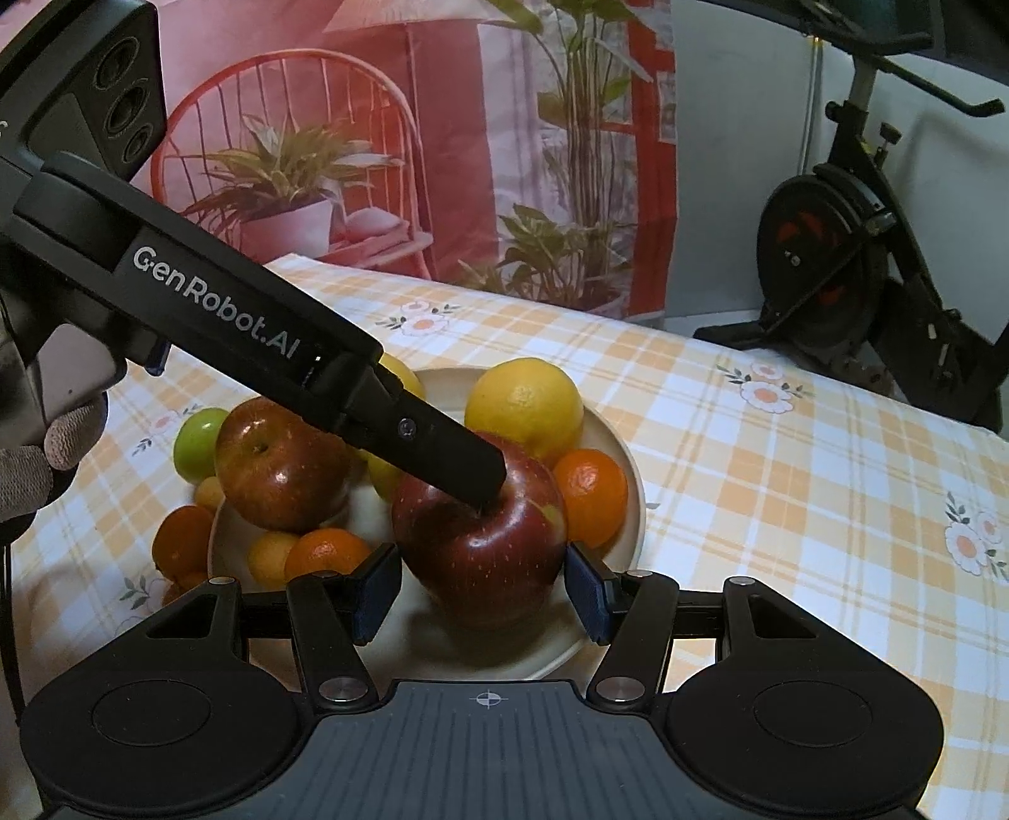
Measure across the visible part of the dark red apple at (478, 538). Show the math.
Actual size ≈ 4.9 cm
Edges: (414, 575), (560, 493)
Size in the image = √((560 − 414)² + (575 − 493)²) = 167 px
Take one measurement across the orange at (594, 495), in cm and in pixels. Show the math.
Actual size ≈ 4.0 cm
Edges: (584, 449), (605, 543)
Size in the image = √((605 − 584)² + (543 − 449)²) = 96 px
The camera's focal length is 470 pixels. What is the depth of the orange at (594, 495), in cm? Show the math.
Distance = focal length × actual size ÷ size in the image = 470 × 4.0 ÷ 96 = 19.6 cm
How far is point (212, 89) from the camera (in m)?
0.42
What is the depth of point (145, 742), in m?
0.04
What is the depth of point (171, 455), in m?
0.28
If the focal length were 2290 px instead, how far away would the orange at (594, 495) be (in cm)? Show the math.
Distance = focal length × actual size ÷ size in the image = 2290 × 4.0 ÷ 96 = 95.4 cm
